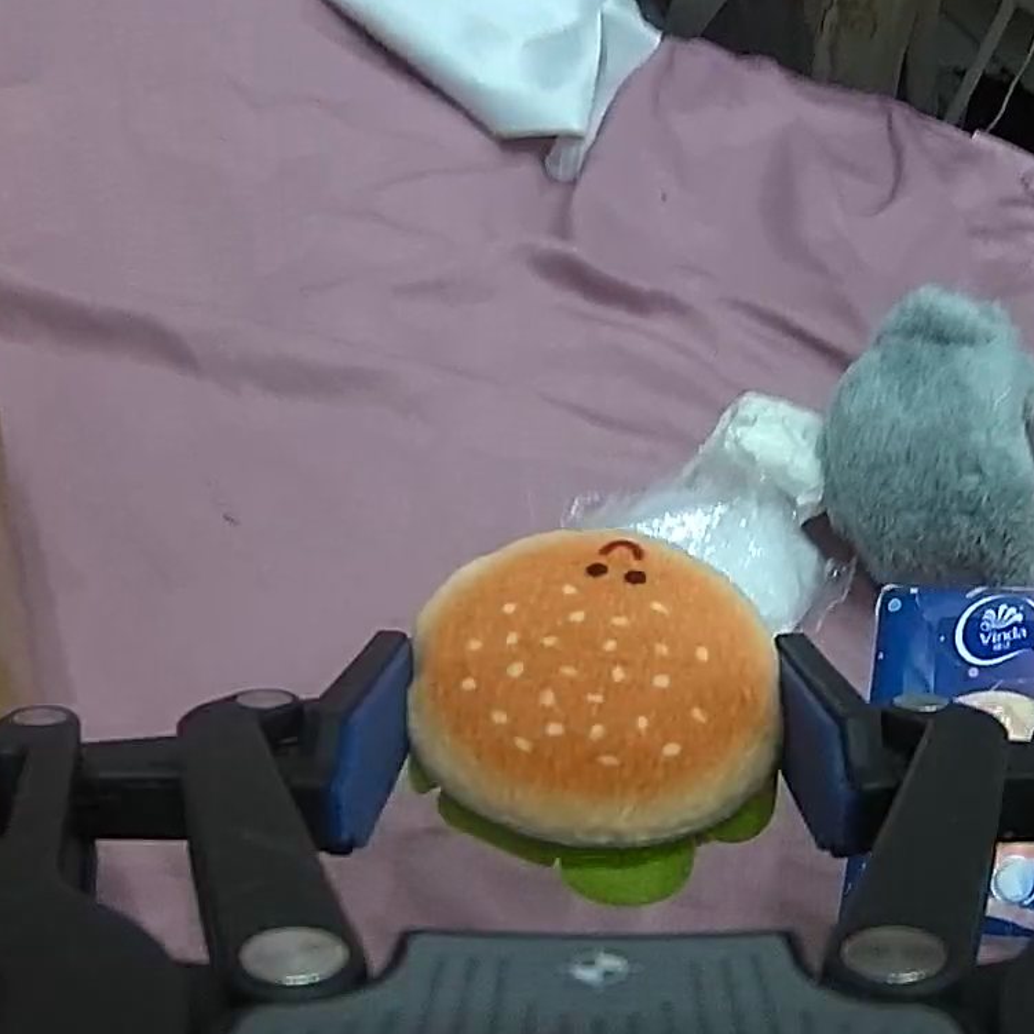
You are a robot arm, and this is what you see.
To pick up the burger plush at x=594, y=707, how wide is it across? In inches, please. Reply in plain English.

The burger plush at x=594, y=707 has a width of 1.9 in.

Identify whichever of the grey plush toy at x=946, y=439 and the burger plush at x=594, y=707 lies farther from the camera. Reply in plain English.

Checking the grey plush toy at x=946, y=439 against the burger plush at x=594, y=707, the farther from the camera turns out to be the grey plush toy.

